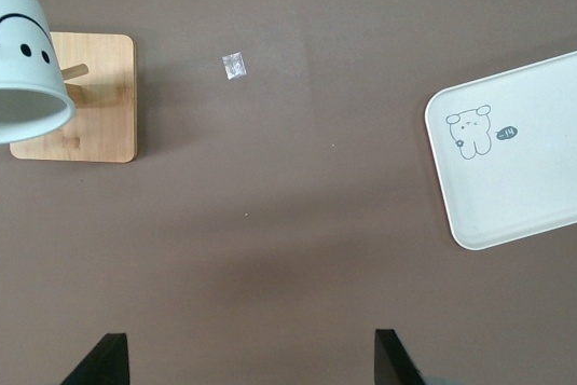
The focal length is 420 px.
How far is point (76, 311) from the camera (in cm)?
57.7
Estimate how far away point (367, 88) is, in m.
0.537
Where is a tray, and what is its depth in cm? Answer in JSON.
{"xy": [527, 137], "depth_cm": 54.6}
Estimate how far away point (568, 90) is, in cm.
53.8
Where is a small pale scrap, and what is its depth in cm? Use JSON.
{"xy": [232, 62], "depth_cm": 53.1}
